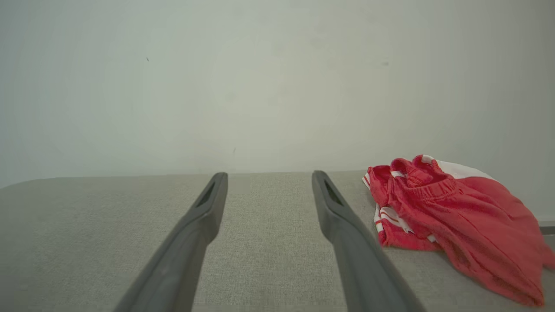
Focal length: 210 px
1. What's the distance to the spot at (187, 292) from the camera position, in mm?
65 mm
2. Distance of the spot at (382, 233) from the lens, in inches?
10.2 in
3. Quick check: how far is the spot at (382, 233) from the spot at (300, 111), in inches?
15.0 in
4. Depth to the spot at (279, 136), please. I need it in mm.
582 mm
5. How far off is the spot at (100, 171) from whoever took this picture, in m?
0.668 m
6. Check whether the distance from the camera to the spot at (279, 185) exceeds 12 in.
yep
